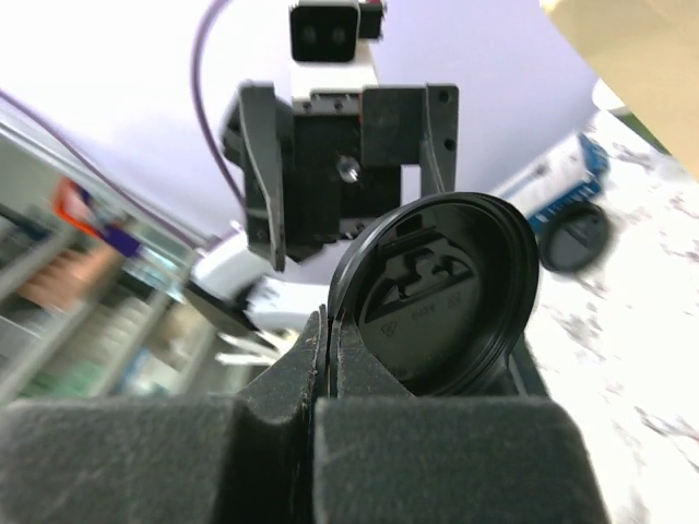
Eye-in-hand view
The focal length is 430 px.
* **point (x=130, y=56) depth:** 59.5 cm
* **line length point (x=386, y=297) to point (x=0, y=249):** 242.3 cm
* **farthest of point (x=0, y=249) and point (x=354, y=340):** point (x=0, y=249)
* **measured depth of point (x=386, y=297):** 15.5 cm
* **point (x=137, y=298) depth value:** 231.7 cm
* **measured depth of point (x=465, y=62):** 63.5 cm
* **point (x=442, y=100) depth value:** 26.5 cm
